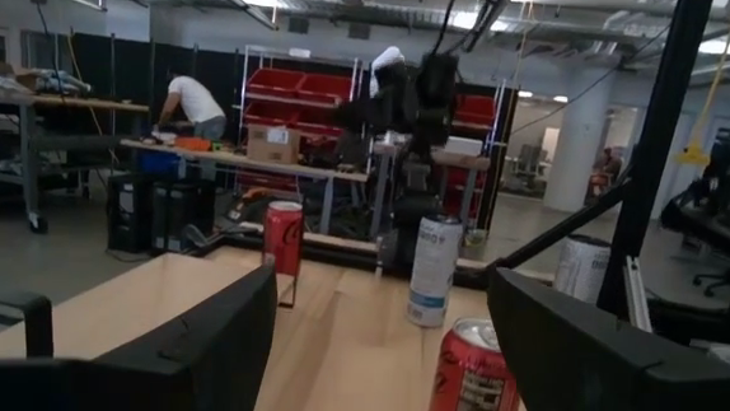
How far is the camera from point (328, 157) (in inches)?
124.90

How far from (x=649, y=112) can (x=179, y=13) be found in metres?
5.250

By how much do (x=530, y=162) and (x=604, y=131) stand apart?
847 mm

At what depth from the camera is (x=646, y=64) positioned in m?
4.589

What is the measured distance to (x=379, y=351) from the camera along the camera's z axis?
49.5cm

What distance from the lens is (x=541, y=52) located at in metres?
4.751

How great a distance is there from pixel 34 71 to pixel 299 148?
7.949 ft

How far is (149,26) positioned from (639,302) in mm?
5305

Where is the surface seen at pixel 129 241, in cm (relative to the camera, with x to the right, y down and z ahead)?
(-180.3, 27.3, 308.2)

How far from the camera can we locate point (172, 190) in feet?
9.937

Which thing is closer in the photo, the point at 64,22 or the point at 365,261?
the point at 365,261

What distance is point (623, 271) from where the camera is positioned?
2.337ft

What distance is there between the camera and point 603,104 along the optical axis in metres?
4.624

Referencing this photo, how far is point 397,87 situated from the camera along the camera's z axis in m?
0.597

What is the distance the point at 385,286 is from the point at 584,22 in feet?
16.283

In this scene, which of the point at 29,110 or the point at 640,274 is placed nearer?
the point at 640,274

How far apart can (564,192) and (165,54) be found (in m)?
4.529

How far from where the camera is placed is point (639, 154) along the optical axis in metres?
0.684

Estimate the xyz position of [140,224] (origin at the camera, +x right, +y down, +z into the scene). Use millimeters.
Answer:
(-1709, 146, 3079)

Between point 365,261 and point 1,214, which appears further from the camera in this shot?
point 1,214

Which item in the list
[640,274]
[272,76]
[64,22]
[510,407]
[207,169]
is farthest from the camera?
[64,22]

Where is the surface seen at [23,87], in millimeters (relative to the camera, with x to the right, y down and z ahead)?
(-2863, -991, 3387)

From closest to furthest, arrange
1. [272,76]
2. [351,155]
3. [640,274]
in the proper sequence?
[640,274] → [351,155] → [272,76]
